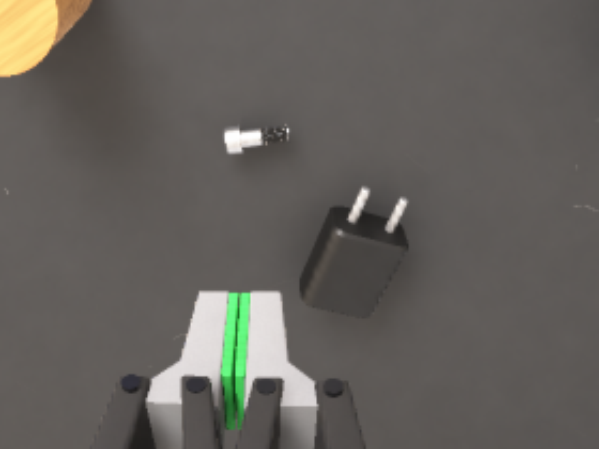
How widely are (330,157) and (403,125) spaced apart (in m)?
0.036

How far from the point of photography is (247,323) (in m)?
0.159

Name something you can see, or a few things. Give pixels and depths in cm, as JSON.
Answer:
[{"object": "plug", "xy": [354, 259], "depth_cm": 29.1}, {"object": "cylinder", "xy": [16, 1], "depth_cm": 18.9}, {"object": "bolt", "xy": [251, 137], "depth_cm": 27.0}]

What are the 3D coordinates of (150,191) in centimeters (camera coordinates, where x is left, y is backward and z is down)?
(7.1, -29.5, -1.6)

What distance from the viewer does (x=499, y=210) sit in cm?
30.9

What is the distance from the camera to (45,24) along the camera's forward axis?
7.66 inches

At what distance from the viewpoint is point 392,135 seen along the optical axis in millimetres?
282

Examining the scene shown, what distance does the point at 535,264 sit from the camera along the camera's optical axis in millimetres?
330

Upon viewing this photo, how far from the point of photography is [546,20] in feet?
0.824

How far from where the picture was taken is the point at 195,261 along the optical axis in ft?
1.052

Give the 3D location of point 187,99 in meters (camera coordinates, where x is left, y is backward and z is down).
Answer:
(0.049, -0.268, -0.055)

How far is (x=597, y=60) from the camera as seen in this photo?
26.2 centimetres
